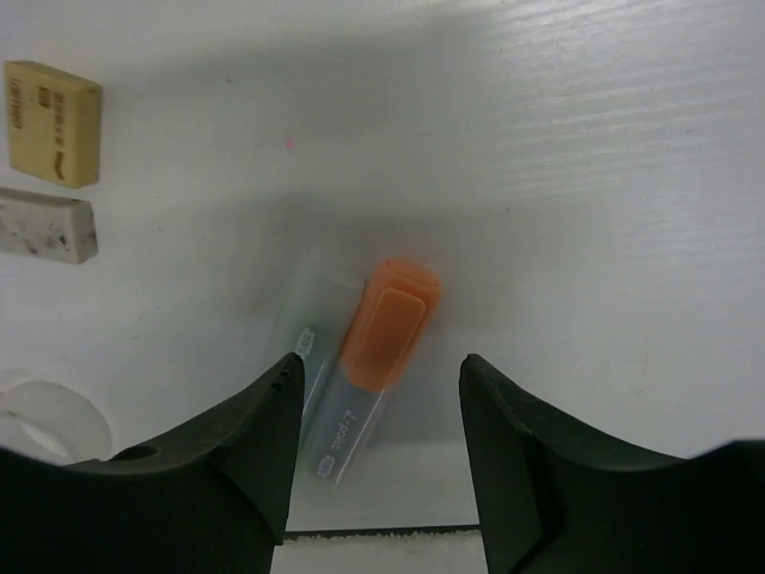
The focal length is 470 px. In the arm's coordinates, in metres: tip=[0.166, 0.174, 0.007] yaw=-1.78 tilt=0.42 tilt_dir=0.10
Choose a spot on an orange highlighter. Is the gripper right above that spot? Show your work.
Orange highlighter: at (383, 341)
Where the gripper would land: (384, 354)
Offset right in the picture ≈ -0.001 m
Offset up in the picture ≈ 0.005 m
Picture right, in the arm's axes = (cos(yaw), sin(yaw)) = (cos(-1.78), sin(-1.78)) = (-0.208, -0.978)
Picture up, in the arm's axes = (-sin(yaw), cos(yaw)) = (0.978, -0.208)
Move = offset right × picture right + offset up × picture up = -0.001 × (-0.208, -0.978) + 0.005 × (0.978, -0.208) = (0.005, 0.000) m
New position = tip + move = (0.166, 0.174) + (0.005, 0.000) = (0.171, 0.174) m
Length of the move = √(0.005² + 0.000²) = 0.005 m
Lined up (within 0.02 m)? 0.005 < 0.02, so yes
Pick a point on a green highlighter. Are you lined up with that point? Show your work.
Green highlighter: at (305, 329)
Where the gripper would land: (384, 354)
Offset right in the picture ≈ -0.029 m
Offset up in the picture ≈ 0.003 m
Picture right, in the arm's axes = (cos(yaw), sin(yaw)) = (cos(-1.78), sin(-1.78)) = (-0.208, -0.978)
Picture up, in the arm's axes = (-sin(yaw), cos(yaw)) = (0.978, -0.208)
Move = offset right × picture right + offset up × picture up = -0.029 × (-0.208, -0.978) + 0.003 × (0.978, -0.208) = (0.009, 0.028) m
New position = tip + move = (0.166, 0.174) + (0.009, 0.028) = (0.175, 0.202) m
Length of the move = √(0.009² + 0.028²) = 0.029 m
Lined up (within 0.02 m)? 0.029 ≥ 0.02, so no
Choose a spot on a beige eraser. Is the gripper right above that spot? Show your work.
Beige eraser: at (51, 108)
Where the gripper would land: (384, 354)
Offset right in the picture ≈ -0.097 m
Offset up in the picture ≈ 0.076 m
Picture right, in the arm's axes = (cos(yaw), sin(yaw)) = (cos(-1.78), sin(-1.78)) = (-0.208, -0.978)
Picture up, in the arm's axes = (-sin(yaw), cos(yaw)) = (0.978, -0.208)
Move = offset right × picture right + offset up × picture up = -0.097 × (-0.208, -0.978) + 0.076 × (0.978, -0.208) = (0.095, 0.079) m
New position = tip + move = (0.166, 0.174) + (0.095, 0.079) = (0.261, 0.253) m
Length of the move = √(0.095² + 0.079²) = 0.124 m
Lined up (within 0.02 m)? 0.124 ≥ 0.02, so no
